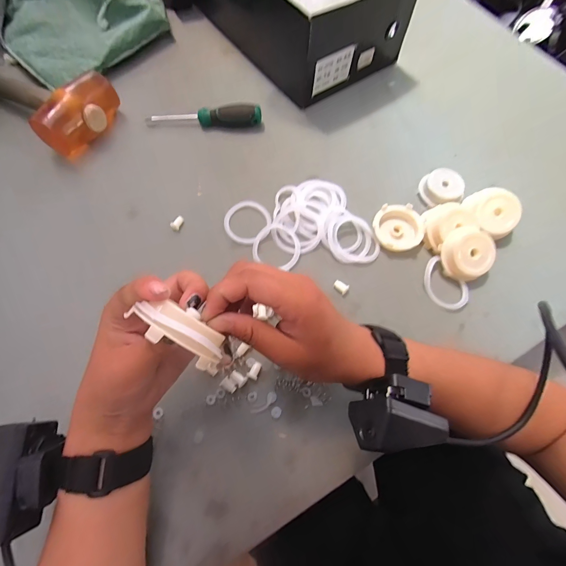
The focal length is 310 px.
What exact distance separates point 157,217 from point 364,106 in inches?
13.35

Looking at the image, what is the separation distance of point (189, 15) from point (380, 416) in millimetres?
682

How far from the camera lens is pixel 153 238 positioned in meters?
0.368

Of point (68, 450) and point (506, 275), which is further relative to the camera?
point (506, 275)

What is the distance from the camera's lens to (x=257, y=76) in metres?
0.472

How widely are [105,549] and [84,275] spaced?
24.8 cm

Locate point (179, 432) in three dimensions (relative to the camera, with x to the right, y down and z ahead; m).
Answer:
(-0.098, 0.141, 0.292)

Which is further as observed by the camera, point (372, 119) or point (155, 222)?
point (372, 119)

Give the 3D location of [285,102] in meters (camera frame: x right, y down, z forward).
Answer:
(0.003, -0.268, 0.458)

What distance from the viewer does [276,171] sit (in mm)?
421

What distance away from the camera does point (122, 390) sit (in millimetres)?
200

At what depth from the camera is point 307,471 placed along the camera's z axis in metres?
0.284

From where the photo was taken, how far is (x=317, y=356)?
0.660 feet

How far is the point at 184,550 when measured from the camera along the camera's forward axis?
26.0 centimetres

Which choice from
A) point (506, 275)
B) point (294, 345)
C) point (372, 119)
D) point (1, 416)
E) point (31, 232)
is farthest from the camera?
point (506, 275)

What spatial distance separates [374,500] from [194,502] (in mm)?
276

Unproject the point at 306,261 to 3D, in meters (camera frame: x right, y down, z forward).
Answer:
(0.028, -0.025, 0.360)

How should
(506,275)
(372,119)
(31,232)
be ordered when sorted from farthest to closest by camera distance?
(506,275) > (372,119) > (31,232)

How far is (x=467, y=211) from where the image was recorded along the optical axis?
34.3 cm

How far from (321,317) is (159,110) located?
419 millimetres

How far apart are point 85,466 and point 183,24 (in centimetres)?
64.6

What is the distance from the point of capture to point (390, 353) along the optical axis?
22.7 cm

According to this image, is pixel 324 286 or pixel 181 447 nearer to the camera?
pixel 181 447
